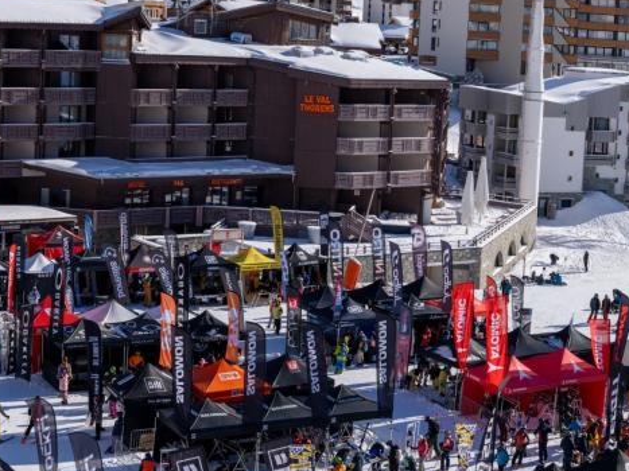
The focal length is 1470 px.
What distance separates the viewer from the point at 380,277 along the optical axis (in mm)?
51863

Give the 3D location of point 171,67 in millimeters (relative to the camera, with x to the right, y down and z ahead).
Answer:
(-6214, -7299, 64343)

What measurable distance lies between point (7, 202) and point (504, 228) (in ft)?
69.9

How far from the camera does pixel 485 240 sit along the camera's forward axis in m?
59.7

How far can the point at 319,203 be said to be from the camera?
214ft

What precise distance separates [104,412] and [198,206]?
79.2ft

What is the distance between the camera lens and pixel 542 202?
79709mm

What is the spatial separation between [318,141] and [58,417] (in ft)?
93.4

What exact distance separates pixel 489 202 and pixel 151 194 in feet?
58.5

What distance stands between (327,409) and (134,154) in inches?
1200

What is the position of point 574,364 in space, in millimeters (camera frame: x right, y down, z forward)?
(7148, 3536, 40359)

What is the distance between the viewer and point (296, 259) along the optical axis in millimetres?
54380

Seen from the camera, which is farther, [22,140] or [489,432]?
[22,140]

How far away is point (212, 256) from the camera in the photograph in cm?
5229

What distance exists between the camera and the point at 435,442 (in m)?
37.0

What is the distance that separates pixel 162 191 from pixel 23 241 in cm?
762

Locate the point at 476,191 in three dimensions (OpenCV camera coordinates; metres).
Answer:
(7.33, -1.98, 66.71)

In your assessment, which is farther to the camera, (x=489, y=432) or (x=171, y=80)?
(x=171, y=80)

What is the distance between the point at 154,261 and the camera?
49.7 m

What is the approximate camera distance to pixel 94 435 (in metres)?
36.3

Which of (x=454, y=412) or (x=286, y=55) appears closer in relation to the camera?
(x=454, y=412)
